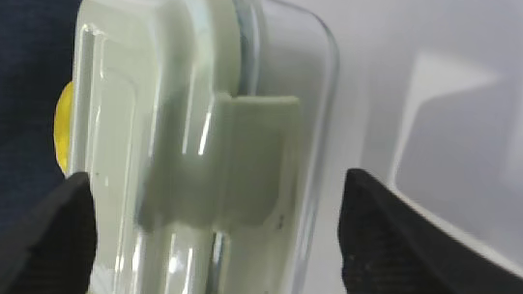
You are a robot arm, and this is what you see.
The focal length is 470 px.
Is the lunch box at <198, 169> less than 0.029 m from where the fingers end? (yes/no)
Yes
